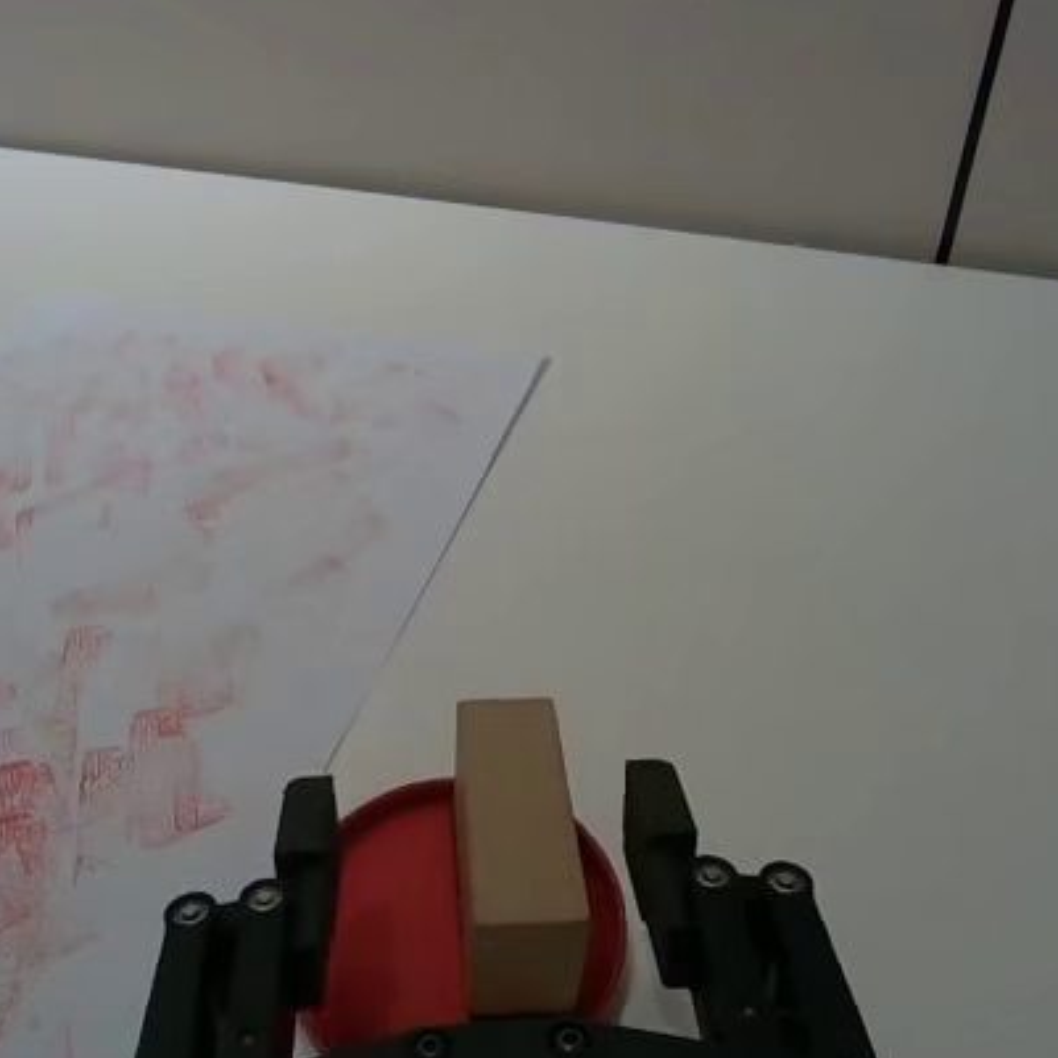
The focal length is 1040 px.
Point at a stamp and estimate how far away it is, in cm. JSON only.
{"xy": [518, 848], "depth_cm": 15.7}
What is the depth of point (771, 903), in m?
0.14
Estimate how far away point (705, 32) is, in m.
0.37
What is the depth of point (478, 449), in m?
0.32
